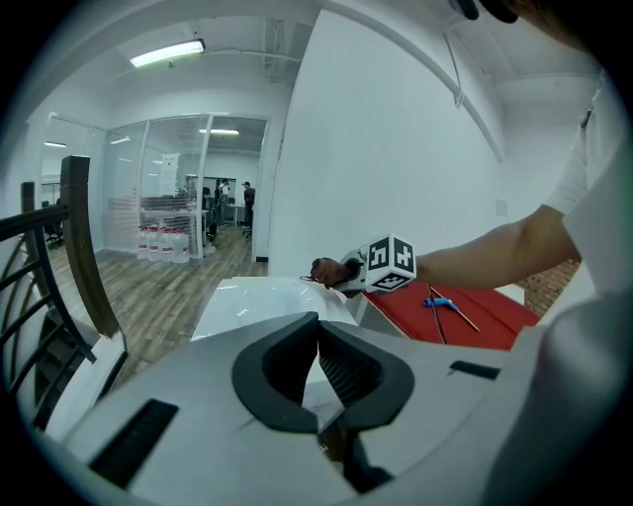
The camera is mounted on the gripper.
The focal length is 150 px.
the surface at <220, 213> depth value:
410.2 cm
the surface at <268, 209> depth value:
217.8 cm
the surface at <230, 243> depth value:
306.2 cm
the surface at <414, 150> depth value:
57.0 cm
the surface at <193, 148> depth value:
160.4 cm
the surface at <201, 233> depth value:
205.4 cm
